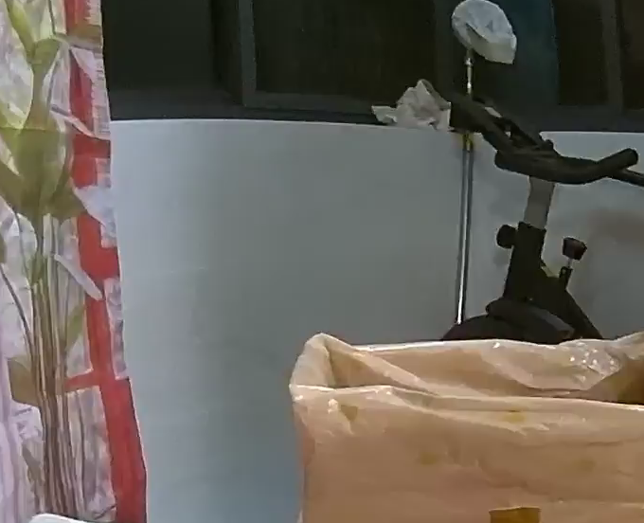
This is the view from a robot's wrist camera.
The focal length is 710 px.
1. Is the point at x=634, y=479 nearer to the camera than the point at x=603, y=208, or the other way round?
The point at x=634, y=479 is the nearer one.
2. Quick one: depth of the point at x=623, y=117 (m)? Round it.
1.7 m, roughly.
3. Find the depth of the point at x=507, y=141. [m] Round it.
It's 1.5 m away.
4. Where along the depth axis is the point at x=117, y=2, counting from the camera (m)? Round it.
It's roughly 1.5 m from the lens.
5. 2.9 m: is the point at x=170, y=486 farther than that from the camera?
no
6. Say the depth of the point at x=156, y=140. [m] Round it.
I'd say 1.3 m.
